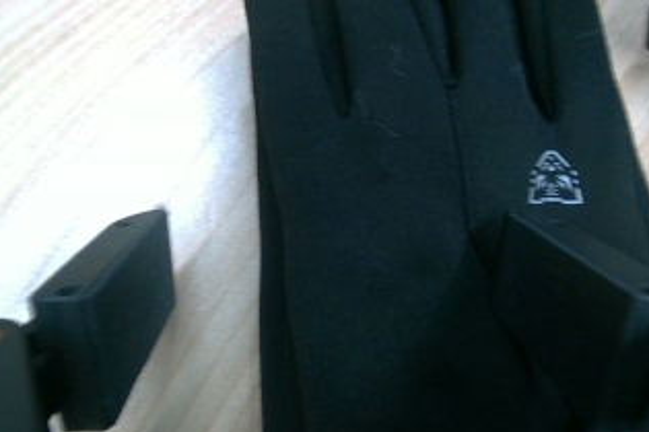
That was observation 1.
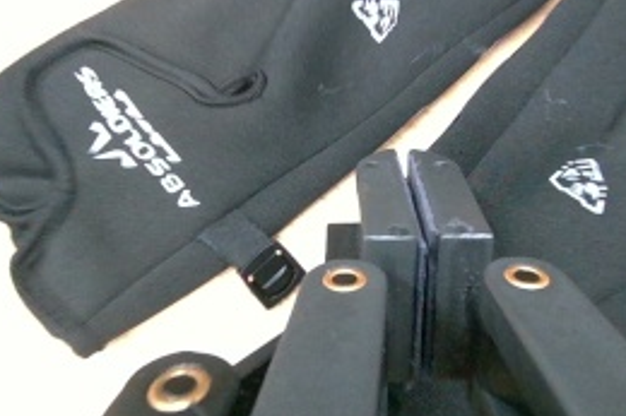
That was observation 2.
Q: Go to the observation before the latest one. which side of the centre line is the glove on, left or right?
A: right
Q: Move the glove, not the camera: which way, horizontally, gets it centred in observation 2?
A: right
